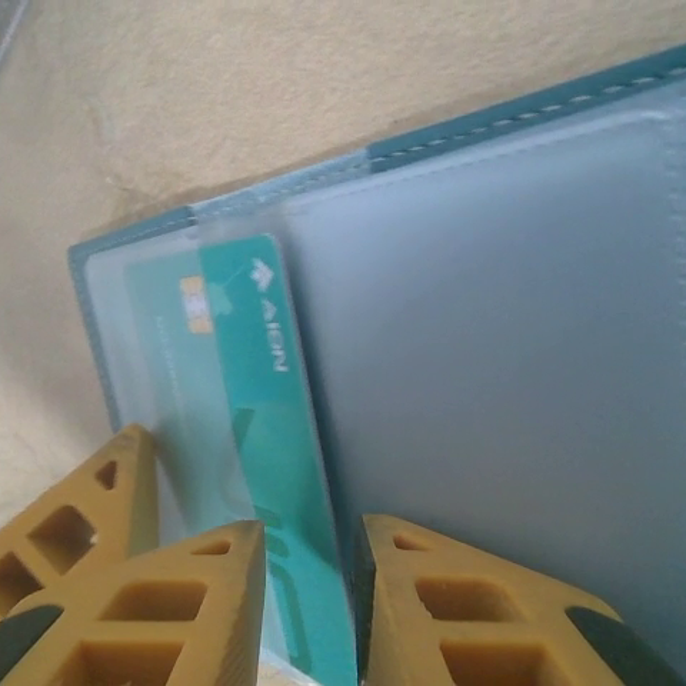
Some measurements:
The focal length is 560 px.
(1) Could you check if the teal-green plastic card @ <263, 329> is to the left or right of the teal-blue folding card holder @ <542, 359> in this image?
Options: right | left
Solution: left
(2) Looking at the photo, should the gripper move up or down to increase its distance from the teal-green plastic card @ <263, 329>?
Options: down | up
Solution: down
